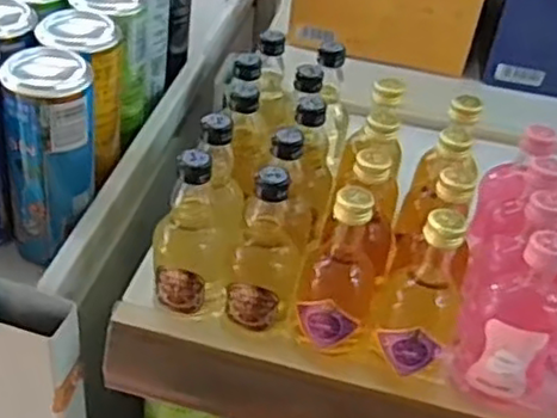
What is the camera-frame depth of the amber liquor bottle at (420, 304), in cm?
37.8
